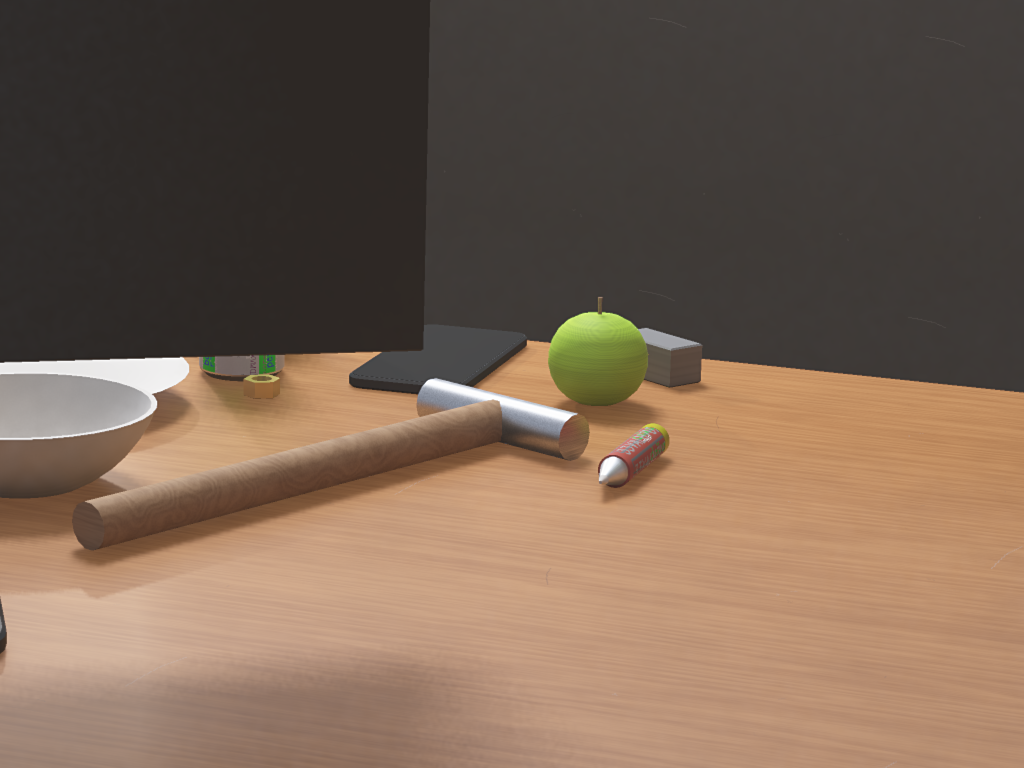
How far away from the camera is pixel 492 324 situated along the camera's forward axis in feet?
7.239

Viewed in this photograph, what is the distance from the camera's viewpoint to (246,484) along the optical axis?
1.475 m

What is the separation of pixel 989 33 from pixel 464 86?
1.320 ft

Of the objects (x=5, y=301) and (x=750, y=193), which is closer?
(x=5, y=301)

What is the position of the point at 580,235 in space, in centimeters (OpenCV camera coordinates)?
(5.2, -11.3, 216.6)

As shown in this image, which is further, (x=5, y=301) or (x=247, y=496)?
(x=247, y=496)

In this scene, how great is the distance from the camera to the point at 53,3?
126.7 centimetres

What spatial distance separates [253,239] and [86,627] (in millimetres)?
194

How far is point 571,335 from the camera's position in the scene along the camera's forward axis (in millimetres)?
1701

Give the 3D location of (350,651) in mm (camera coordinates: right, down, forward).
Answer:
(-73, 121, 1285)

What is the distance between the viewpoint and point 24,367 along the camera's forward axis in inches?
69.04

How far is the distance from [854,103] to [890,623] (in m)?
0.800

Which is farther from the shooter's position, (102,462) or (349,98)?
(102,462)

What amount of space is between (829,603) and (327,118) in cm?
33.5

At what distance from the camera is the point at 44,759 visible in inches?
45.27

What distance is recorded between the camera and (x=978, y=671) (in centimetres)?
128.1

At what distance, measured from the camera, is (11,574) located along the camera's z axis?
1379 mm
